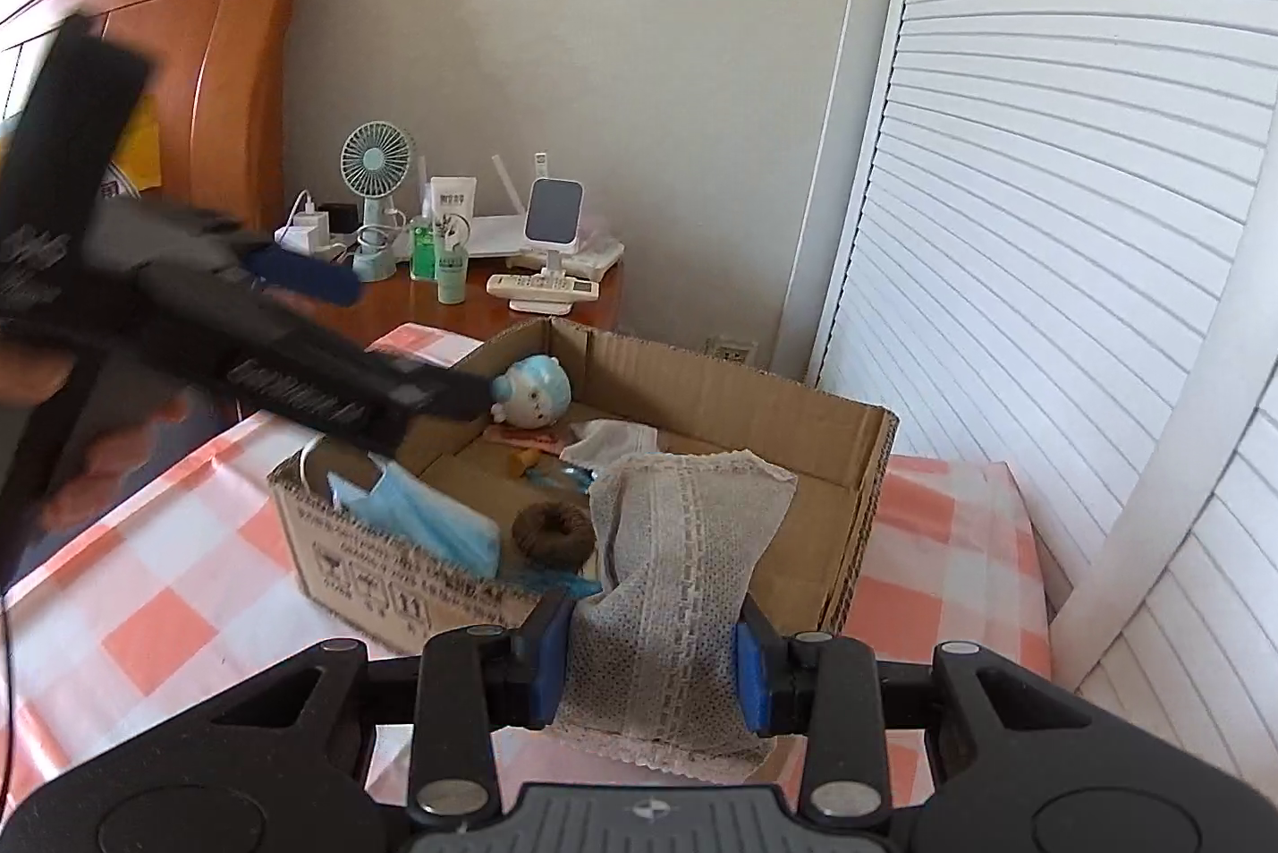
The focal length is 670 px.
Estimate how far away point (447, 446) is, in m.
0.404
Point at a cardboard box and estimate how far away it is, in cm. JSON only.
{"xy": [377, 581], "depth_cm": 26.7}
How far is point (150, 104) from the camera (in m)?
0.513
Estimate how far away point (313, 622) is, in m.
0.303
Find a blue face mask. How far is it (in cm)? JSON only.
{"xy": [407, 508], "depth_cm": 26.2}
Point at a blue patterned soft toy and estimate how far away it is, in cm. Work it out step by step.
Position in the image: (531, 391)
Edge pixels: (531, 356), (531, 428)
Size in pixels = 428 - 356 = 72 px
True size ≈ 4.6 cm
Distance = focal length × true size / size in pixels = 670 × 4.6 / 72 = 42.8 cm
